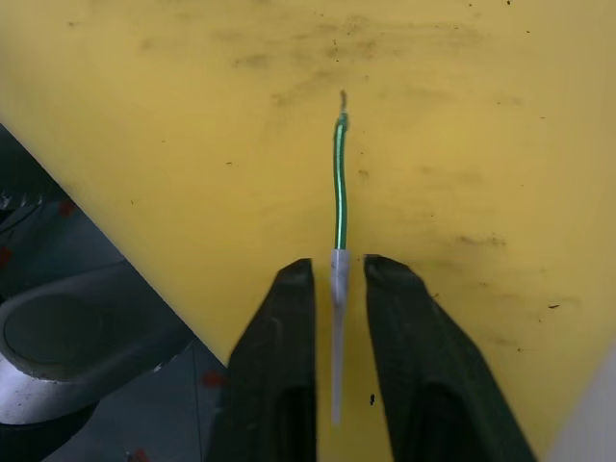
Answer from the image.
Question: What depth does the camera see point (x=274, y=168) at?
Answer: 11.9 centimetres

Question: What depth does the camera see point (x=460, y=74) at?
Answer: 12.6 centimetres

Question: What depth does the camera see point (x=606, y=337) at?
Answer: 10.1 centimetres

Question: What depth does the camera see point (x=448, y=334) at?
Answer: 6.9 centimetres

Question: What depth does the camera see point (x=508, y=322) at?
Answer: 10.2 centimetres

Question: What depth does the camera see point (x=359, y=90) at?
Answer: 12.6 centimetres

Question: Find the depth of point (x=418, y=59).
Answer: 12.8 centimetres

